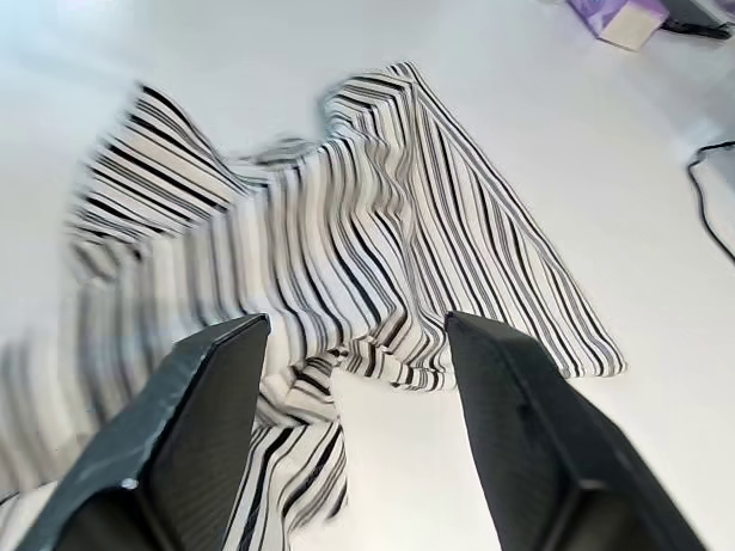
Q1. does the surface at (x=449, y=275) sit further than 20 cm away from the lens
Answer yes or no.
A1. yes

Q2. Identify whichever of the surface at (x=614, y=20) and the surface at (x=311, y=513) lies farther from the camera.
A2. the surface at (x=614, y=20)

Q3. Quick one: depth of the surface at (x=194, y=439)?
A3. 5.9 cm

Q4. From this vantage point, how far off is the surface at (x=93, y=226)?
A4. 18.9 cm

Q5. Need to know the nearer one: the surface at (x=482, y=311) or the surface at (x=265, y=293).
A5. the surface at (x=265, y=293)

